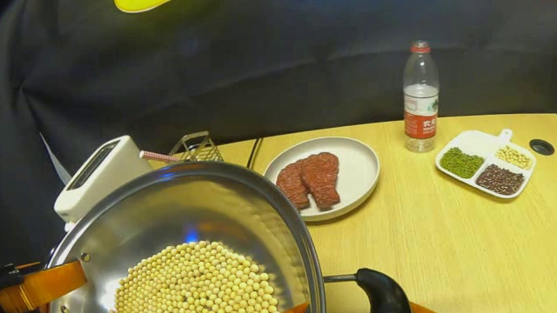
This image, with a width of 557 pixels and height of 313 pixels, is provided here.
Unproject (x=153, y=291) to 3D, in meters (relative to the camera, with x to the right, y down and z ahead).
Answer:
(-0.125, 0.130, 0.211)

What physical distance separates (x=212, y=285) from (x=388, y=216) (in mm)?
283

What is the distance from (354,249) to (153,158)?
1.304 feet

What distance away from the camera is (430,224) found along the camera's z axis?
338 mm

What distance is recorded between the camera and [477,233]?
0.293 meters

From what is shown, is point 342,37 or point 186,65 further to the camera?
point 186,65

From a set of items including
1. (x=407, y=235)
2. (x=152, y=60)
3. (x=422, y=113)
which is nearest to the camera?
(x=407, y=235)

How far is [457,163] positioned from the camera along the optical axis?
0.403 m

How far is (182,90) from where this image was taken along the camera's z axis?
2.096 ft

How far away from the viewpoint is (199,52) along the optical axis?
57.0 cm

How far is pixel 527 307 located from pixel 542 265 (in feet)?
0.239

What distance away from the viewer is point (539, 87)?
41.7 cm

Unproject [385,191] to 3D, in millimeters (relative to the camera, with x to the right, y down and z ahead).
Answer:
(173, 64, 424)

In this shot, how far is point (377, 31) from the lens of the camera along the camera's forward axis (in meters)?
0.486

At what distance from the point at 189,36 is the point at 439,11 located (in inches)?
20.43

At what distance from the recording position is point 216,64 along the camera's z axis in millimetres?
587

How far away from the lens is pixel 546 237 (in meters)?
0.229

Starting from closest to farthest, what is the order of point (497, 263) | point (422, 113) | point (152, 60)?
point (497, 263)
point (422, 113)
point (152, 60)

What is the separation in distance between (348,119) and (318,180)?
23.6 cm

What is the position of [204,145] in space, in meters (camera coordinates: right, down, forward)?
(-0.161, -0.029, 0.585)

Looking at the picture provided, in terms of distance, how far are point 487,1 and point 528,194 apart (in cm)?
44.9

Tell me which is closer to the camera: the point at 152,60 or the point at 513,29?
the point at 513,29

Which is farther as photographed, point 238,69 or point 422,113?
point 238,69
